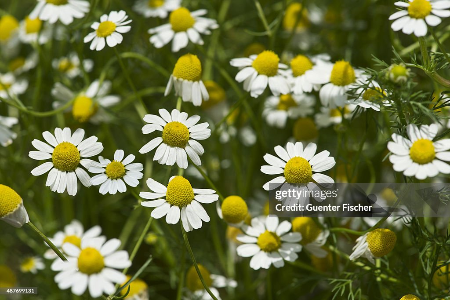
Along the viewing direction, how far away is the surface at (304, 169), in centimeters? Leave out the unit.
19.2

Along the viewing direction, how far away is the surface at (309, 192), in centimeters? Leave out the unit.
19.5

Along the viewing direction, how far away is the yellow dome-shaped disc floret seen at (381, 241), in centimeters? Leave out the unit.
19.2

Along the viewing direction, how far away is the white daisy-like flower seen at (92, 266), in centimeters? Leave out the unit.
17.7

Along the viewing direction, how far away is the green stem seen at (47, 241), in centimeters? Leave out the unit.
18.1

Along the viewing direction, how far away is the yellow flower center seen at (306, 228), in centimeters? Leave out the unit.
21.1

